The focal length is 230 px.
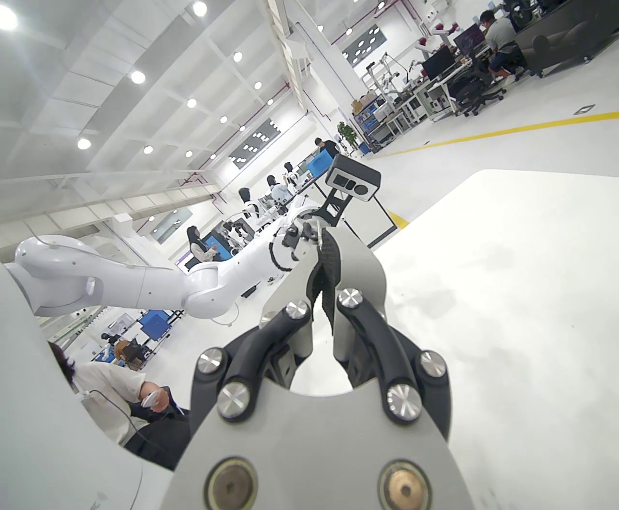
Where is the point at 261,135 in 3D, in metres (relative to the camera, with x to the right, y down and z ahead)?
(-1.335, -2.801, 5.989)

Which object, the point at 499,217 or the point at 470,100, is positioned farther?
the point at 470,100

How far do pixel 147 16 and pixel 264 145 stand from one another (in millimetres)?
3612

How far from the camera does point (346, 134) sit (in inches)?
223.59

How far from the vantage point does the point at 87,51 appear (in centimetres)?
232.6

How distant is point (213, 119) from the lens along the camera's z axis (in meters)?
5.151

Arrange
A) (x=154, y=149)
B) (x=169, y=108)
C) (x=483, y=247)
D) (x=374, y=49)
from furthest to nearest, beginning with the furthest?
(x=374, y=49)
(x=154, y=149)
(x=169, y=108)
(x=483, y=247)

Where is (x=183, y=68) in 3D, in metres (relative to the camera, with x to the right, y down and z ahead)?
(-2.090, -2.790, 3.523)

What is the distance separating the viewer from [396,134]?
5669 mm

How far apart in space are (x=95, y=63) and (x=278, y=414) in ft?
13.921

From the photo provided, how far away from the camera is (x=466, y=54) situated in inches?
133.72

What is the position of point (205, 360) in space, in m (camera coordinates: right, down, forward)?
(-0.034, 0.037, 0.071)

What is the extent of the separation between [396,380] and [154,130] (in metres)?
5.521

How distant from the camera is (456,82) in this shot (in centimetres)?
352.7

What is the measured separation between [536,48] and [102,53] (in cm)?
514.5

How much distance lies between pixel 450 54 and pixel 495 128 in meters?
2.023

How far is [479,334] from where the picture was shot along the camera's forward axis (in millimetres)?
271

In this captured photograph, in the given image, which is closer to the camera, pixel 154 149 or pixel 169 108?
pixel 169 108

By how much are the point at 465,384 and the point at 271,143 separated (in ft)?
20.598

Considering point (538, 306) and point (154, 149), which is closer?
point (538, 306)

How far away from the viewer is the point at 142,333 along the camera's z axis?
4.464 m

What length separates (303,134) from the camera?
19.339ft

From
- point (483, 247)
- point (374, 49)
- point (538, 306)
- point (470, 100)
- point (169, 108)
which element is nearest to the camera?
point (538, 306)
